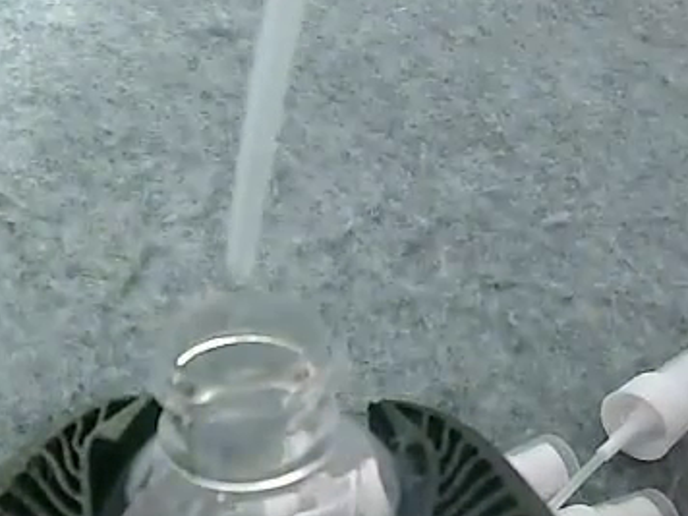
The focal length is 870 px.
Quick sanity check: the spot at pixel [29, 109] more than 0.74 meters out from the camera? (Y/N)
N
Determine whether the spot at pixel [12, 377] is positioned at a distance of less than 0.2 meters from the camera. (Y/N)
N
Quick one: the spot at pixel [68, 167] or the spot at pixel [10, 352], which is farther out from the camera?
Comparing how far the spot at pixel [10, 352] and the spot at pixel [68, 167] are from the camera, the farther is the spot at pixel [68, 167].
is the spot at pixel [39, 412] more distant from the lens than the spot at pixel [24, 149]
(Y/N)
N
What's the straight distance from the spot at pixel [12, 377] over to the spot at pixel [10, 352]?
The spot at pixel [12, 377] and the spot at pixel [10, 352] sit about 0.009 meters from each other.
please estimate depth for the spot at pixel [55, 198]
Seen from the camera, the spot at pixel [55, 198] lies at a depth of 0.305 meters.
